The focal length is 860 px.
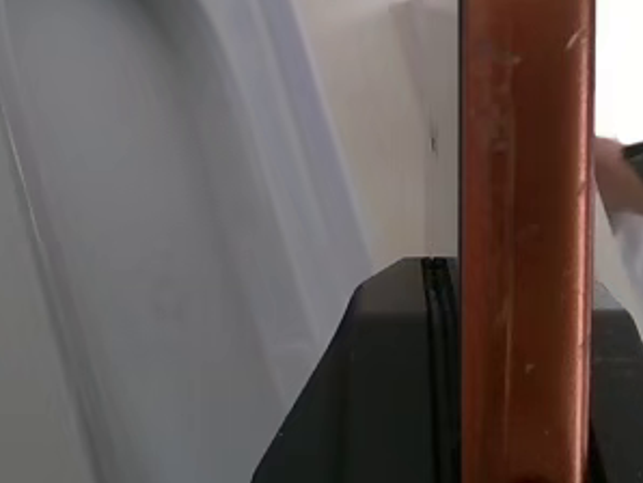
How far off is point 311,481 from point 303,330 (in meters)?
0.131

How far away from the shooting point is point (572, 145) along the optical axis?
5.9 centimetres

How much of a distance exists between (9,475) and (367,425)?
0.061 m

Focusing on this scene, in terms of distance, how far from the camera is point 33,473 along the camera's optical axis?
0.366 ft

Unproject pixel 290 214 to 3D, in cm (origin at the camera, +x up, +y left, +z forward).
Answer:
(0.6, 0.7, 20.1)

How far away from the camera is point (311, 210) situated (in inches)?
8.15

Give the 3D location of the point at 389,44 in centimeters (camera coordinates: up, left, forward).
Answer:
(7.4, -2.6, 31.6)

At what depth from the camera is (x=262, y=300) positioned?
18.5 centimetres

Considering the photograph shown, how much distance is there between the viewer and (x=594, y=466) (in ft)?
0.209

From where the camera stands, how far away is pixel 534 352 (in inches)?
2.30

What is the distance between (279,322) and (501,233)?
13.2 cm

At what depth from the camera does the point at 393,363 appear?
0.072 meters

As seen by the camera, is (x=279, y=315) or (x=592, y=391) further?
(x=279, y=315)

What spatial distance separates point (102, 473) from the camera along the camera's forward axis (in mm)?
125

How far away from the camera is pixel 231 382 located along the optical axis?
6.57 inches

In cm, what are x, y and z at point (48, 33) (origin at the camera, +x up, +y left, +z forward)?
(3.6, 4.7, 15.1)

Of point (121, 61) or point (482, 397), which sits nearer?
point (482, 397)

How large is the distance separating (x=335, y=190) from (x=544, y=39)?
159 mm

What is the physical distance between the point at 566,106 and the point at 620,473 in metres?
0.027

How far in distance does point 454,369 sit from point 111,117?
0.350 ft

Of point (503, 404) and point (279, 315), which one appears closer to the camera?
point (503, 404)
